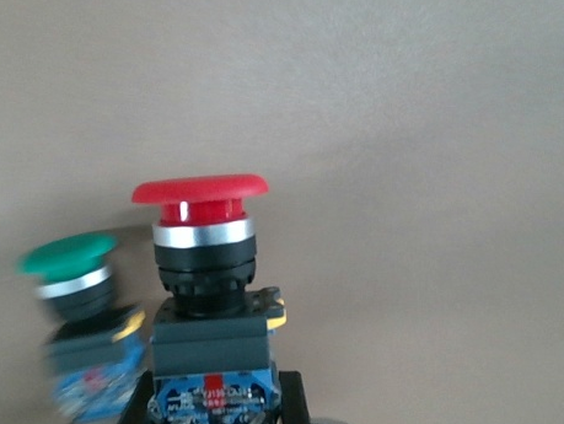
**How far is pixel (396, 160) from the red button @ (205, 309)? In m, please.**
About 0.130 meters.

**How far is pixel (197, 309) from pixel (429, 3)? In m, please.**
About 0.172 meters.

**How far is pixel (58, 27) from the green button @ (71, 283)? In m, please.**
About 0.112 meters.

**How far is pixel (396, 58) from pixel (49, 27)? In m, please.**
About 0.155 meters.

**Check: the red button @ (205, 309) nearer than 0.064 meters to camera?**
nope

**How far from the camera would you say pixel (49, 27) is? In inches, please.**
It's 8.0 inches away.

